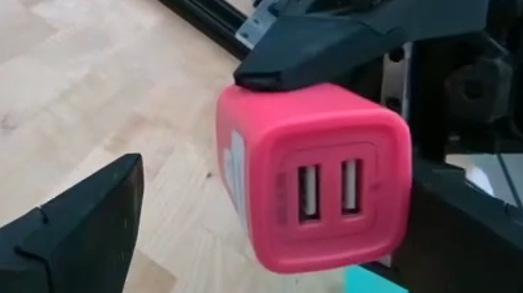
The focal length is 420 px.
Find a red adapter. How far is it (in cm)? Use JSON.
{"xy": [313, 146], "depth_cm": 8.0}
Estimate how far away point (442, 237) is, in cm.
7.7
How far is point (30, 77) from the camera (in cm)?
31.4
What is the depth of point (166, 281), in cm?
25.7
